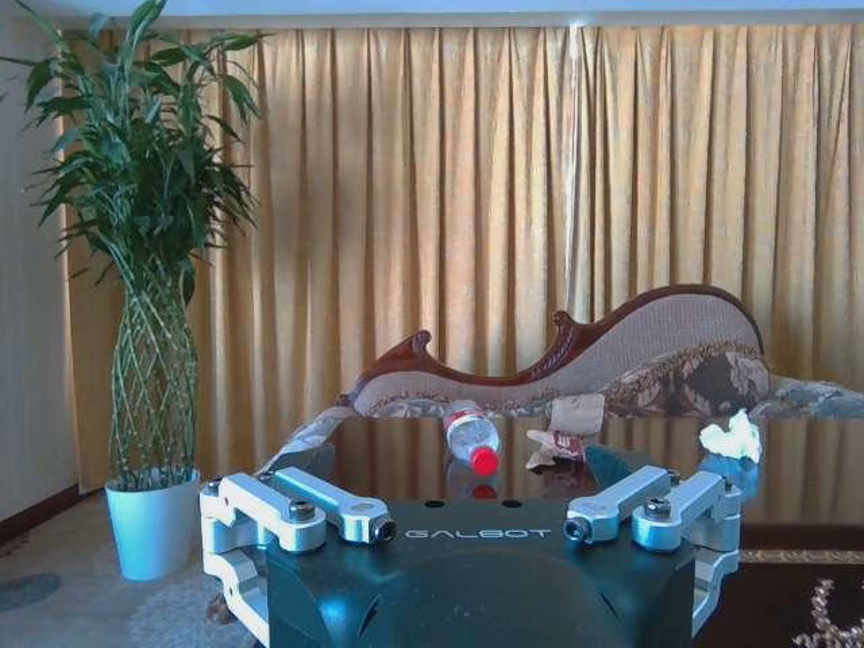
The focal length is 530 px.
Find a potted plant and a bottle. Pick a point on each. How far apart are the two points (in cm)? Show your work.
Potted plant: at (151, 189), depth ≈ 187.1 cm
Bottle: at (473, 435), depth ≈ 72.1 cm
Offset in the image plane ≈ 123.5 cm
Depth offset = 187.1 − 72.1 = 115.0 cm
Distance = √(offset in the image plane² + depth offset²) = √(123.5² + 115.0²) = 168.8 cm
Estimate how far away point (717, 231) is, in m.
2.657
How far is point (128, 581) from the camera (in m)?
1.933
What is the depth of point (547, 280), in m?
2.636
